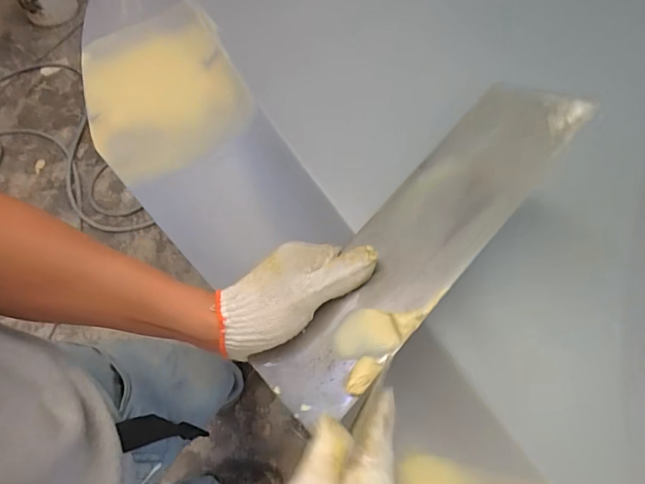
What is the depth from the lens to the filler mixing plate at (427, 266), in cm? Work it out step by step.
Opposite edges: (552, 93), (288, 408)
Physical size parallel to the image plane: about 33.4 cm
Size in the image = sqrt((552 - 288)^2 + (408 - 93)^2) = 411 px
Focal length: about 430 px
Depth = focal length * physical size / size in the image = 430 * 33.4 / 411 = 34.9 cm
